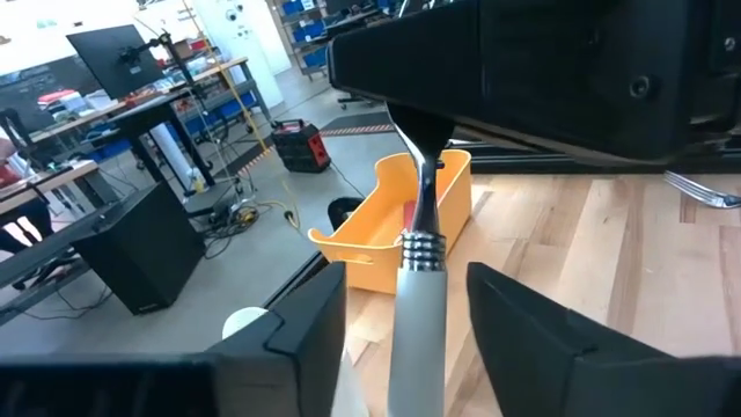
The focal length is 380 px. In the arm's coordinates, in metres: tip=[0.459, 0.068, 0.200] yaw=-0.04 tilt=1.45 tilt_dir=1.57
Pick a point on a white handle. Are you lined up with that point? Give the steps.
White handle: at (418, 352)
Going straight down, the gripper lands at: (408, 277)
Gap right in the picture ≈ -0.001 m
Gap up in the picture ≈ -0.019 m
Picture right, in the arm's axes = (cos(yaw), sin(yaw)) = (cos(-0.04), sin(-0.04)) = (0.999, -0.040)
Picture up, in the arm's axes = (-sin(yaw), cos(yaw)) = (0.040, 0.999)
Move = gap right × picture right + gap up × picture up = -0.001 × (0.999, -0.040) + (-0.019) × (0.040, 0.999) = (-0.002, -0.019) m
Goal = tip + move = (0.459, 0.068) + (-0.002, -0.019) = (0.457, 0.049) m
Distance to move = √((-0.002)² + (-0.019)²) = 0.019 m
Lined up (within 0.02 m)? 0.019 < 0.02, so yes
